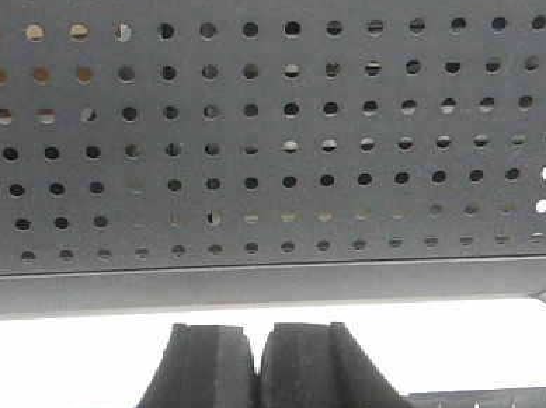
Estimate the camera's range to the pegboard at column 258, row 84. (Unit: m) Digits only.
0.266
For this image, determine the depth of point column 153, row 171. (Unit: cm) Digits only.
27.7
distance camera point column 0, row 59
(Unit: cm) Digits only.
25.2
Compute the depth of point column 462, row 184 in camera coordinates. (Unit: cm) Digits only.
29.3
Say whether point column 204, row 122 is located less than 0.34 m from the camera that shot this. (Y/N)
Y
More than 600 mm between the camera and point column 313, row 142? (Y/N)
N
